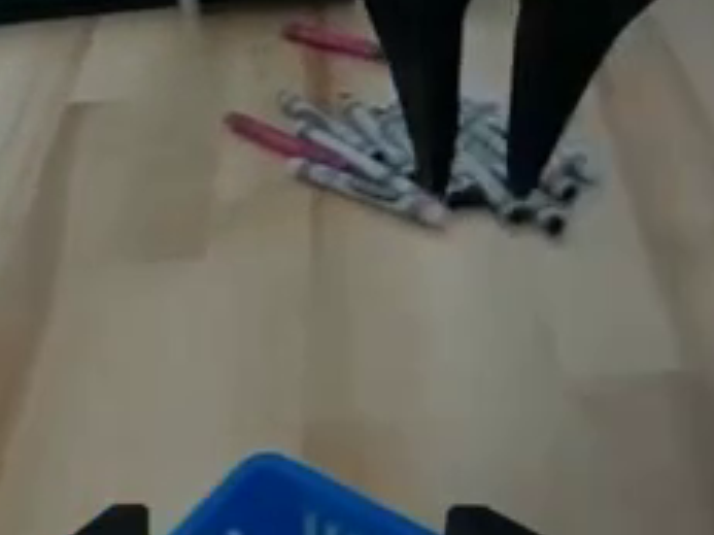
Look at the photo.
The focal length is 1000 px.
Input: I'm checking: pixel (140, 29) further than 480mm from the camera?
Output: Yes.
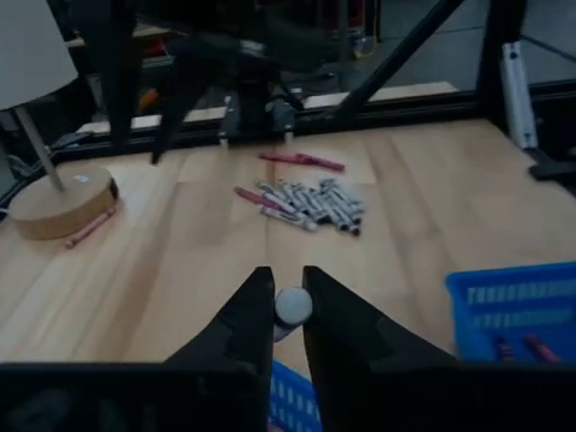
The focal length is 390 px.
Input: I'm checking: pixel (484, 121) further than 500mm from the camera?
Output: Yes.
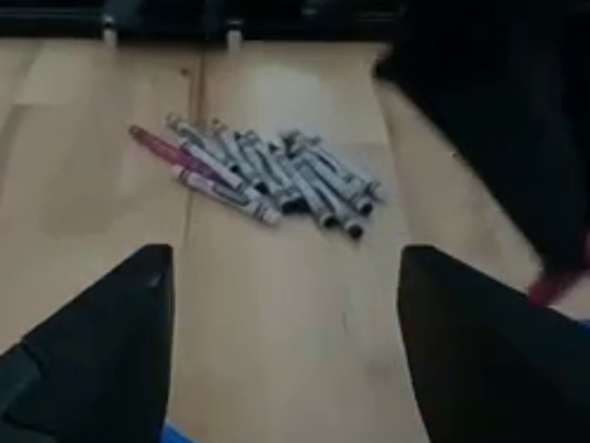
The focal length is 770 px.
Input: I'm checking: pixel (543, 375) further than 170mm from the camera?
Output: No.
